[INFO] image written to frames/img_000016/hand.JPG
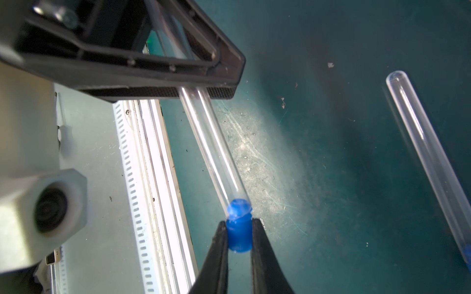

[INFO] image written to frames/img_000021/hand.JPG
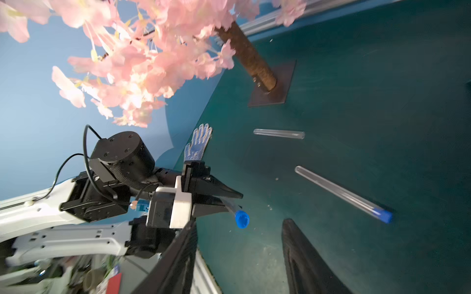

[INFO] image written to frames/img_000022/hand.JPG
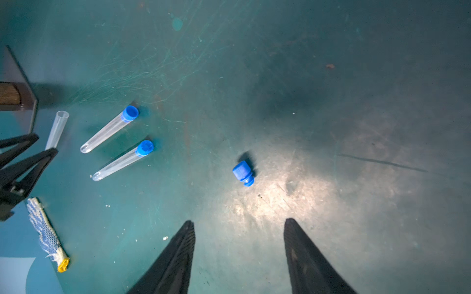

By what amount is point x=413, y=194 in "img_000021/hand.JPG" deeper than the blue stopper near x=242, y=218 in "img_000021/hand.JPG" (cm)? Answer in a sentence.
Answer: Subtracting the depth of the blue stopper near x=242, y=218 in "img_000021/hand.JPG" from that of point x=413, y=194 in "img_000021/hand.JPG" gives 3.3cm.
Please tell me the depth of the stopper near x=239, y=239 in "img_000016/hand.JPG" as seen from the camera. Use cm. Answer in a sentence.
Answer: The stopper near x=239, y=239 in "img_000016/hand.JPG" has a depth from the camera of 8.4cm.
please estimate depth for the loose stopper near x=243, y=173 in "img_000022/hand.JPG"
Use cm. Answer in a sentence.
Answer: The estimated depth of the loose stopper near x=243, y=173 in "img_000022/hand.JPG" from the camera is 15.1cm.
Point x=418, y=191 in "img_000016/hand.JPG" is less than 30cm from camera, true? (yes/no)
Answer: yes
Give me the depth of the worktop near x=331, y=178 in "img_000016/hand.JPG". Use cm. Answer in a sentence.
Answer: From where the picture was taken, the worktop near x=331, y=178 in "img_000016/hand.JPG" is about 17.3cm away.
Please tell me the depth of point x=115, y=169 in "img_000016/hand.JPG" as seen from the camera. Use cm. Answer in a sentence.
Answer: The camera depth at point x=115, y=169 in "img_000016/hand.JPG" is 35.9cm.
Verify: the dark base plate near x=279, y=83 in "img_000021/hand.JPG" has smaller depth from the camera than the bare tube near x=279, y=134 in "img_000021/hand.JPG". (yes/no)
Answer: no
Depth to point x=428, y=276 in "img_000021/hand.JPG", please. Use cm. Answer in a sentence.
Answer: From the lens, point x=428, y=276 in "img_000021/hand.JPG" is about 20.0cm away.
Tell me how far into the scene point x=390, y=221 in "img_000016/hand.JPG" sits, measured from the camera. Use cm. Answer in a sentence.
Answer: The camera sees point x=390, y=221 in "img_000016/hand.JPG" at a depth of 15.1cm.
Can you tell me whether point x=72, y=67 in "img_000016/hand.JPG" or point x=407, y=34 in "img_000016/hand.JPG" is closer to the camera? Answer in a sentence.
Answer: In the depth comparison of point x=72, y=67 in "img_000016/hand.JPG" and point x=407, y=34 in "img_000016/hand.JPG", the closer one is point x=72, y=67 in "img_000016/hand.JPG".
